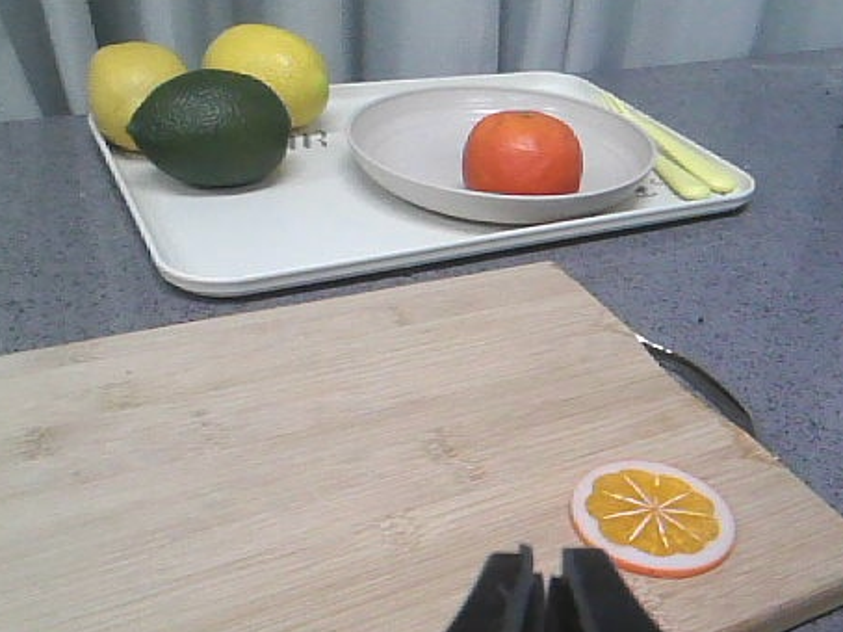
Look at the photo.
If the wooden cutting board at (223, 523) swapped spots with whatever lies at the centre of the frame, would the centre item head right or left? left
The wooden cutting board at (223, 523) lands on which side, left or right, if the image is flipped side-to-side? right
